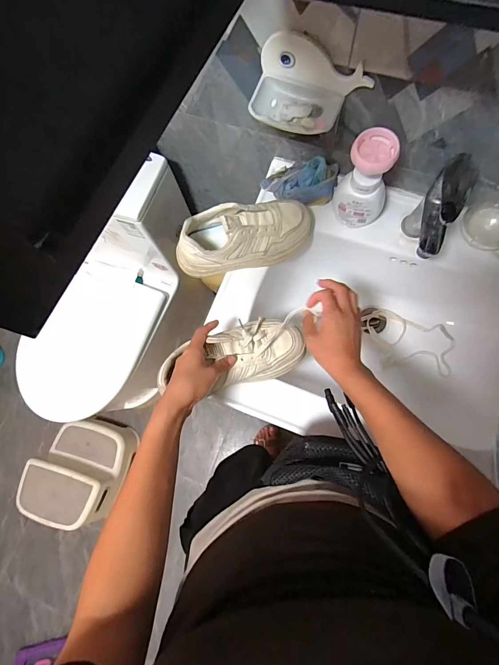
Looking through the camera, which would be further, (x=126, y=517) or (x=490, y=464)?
(x=490, y=464)

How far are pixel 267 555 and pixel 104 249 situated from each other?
882mm

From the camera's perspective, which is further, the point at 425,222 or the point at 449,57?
the point at 425,222

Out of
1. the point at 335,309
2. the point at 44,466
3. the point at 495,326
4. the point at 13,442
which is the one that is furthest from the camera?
the point at 13,442

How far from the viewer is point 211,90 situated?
22.09 inches

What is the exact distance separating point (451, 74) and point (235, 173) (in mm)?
422

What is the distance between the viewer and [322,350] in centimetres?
45.2

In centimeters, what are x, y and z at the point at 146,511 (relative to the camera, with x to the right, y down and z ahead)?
(-10.8, 18.8, 35.6)

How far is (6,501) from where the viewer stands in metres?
1.214

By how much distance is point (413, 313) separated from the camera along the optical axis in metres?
0.702

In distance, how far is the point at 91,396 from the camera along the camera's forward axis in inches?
36.45

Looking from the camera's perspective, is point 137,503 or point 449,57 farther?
point 449,57

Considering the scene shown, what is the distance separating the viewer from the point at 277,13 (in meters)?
0.427

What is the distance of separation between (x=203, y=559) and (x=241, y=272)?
1.438 ft

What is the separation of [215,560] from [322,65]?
24.10 inches

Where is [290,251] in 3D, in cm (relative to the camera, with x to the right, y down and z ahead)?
(7.3, -14.4, 59.8)

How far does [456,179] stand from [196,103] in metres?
0.447

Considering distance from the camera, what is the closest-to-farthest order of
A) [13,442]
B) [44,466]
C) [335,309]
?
1. [335,309]
2. [44,466]
3. [13,442]

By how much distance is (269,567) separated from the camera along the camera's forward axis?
0.939 feet

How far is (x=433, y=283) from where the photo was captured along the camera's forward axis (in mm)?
671

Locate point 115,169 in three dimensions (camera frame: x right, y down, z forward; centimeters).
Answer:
(-9.3, -11.3, 23.5)

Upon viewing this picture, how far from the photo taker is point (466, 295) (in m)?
0.631

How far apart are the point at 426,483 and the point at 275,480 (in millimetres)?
162
